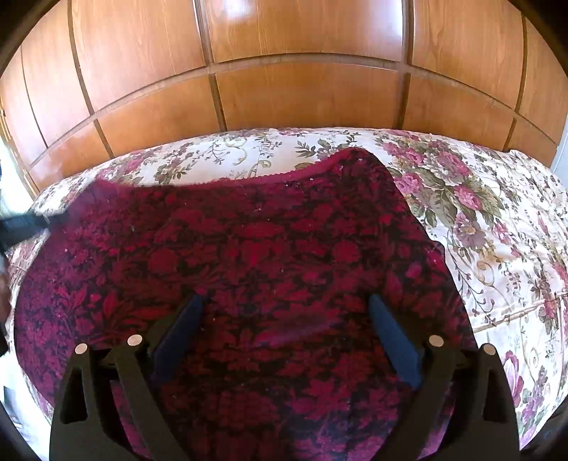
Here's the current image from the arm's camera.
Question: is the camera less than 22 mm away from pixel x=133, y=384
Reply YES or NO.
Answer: NO

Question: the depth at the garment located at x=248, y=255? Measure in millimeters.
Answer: 141

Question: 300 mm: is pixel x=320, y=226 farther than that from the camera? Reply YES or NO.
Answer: NO

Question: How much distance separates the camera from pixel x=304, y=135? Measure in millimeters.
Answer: 323

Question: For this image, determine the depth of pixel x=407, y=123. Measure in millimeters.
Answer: 382

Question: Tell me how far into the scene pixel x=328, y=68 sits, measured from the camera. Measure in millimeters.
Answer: 317

